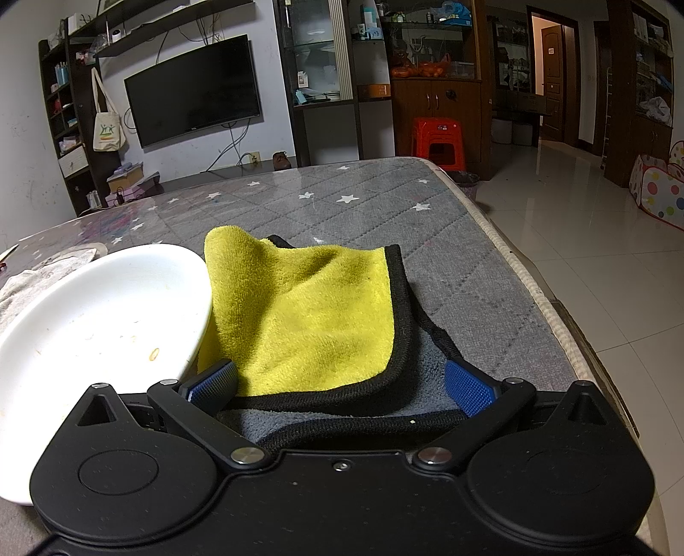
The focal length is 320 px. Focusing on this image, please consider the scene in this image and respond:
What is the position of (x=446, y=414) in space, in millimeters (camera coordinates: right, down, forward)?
(48, 59, 131)

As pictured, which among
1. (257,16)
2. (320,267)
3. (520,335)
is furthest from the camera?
(257,16)

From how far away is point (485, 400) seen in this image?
92 mm

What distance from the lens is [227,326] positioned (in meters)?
0.168

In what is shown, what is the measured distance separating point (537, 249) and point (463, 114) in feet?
3.950

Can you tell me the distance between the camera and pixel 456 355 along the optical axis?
0.544ft

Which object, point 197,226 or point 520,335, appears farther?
point 197,226

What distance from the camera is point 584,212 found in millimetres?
1862

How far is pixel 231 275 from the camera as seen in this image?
0.184m

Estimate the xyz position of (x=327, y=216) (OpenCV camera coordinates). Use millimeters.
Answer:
(-15, -72, 335)

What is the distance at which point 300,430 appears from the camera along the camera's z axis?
0.420 ft

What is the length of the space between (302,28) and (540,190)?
2.206 m

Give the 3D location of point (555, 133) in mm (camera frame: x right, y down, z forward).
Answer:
(3194, -2245, 3581)

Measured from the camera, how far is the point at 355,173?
459mm

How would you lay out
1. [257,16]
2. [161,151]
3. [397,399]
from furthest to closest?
[161,151], [257,16], [397,399]

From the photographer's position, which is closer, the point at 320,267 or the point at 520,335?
the point at 520,335

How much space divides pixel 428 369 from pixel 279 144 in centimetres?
238.0

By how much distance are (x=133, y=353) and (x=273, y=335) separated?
0.110 m

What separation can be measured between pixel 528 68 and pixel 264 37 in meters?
3.691

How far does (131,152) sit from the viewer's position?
2.117 metres

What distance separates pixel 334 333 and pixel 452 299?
0.277ft

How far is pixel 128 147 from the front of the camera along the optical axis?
6.826 feet

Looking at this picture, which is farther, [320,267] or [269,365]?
[320,267]
